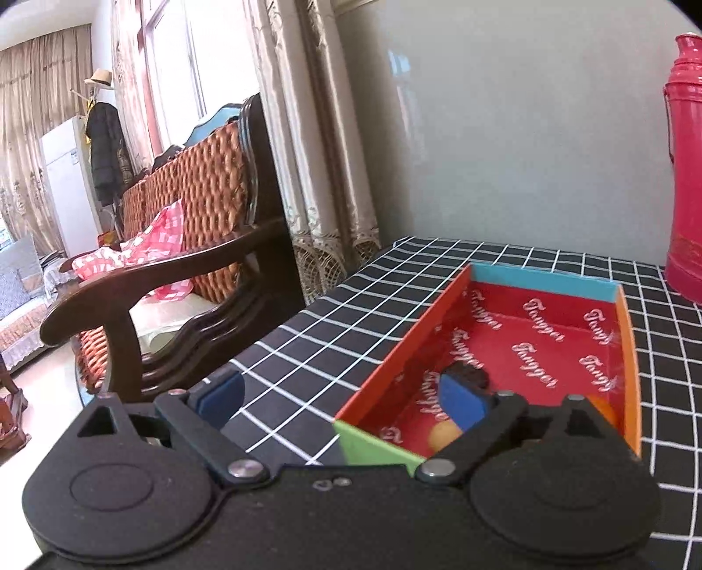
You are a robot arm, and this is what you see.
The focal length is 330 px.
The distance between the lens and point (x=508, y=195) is 19.3 inches.
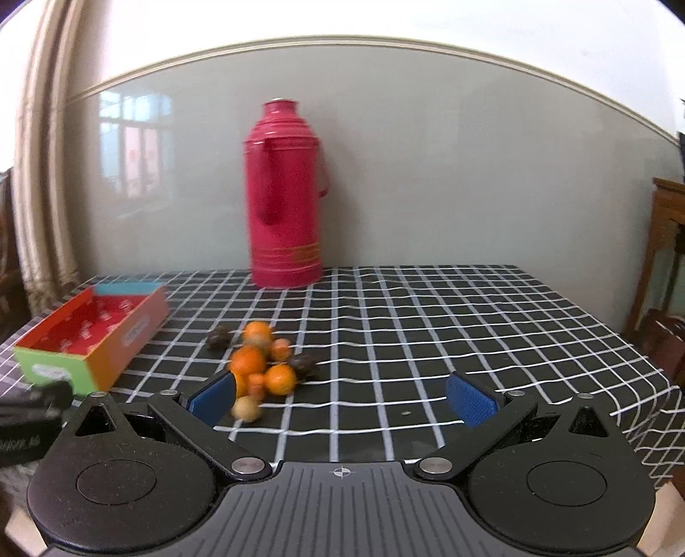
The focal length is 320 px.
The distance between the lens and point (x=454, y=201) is 27.1 inches.
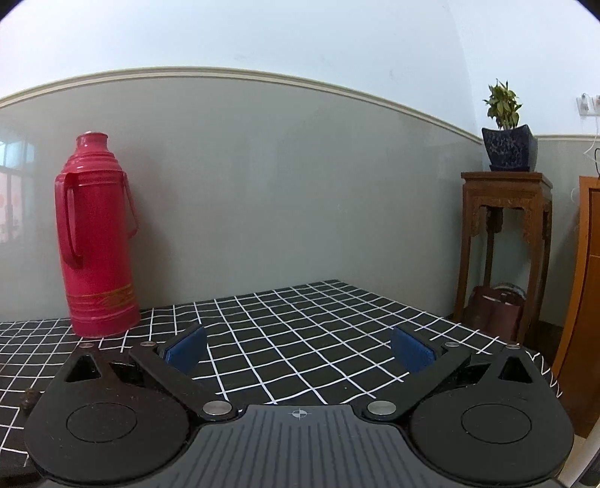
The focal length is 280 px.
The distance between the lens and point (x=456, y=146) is 38.3 inches.
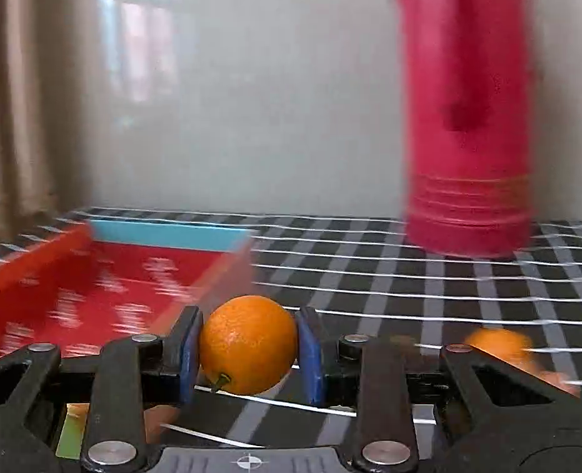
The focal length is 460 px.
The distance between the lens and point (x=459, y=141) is 16.1 inches.
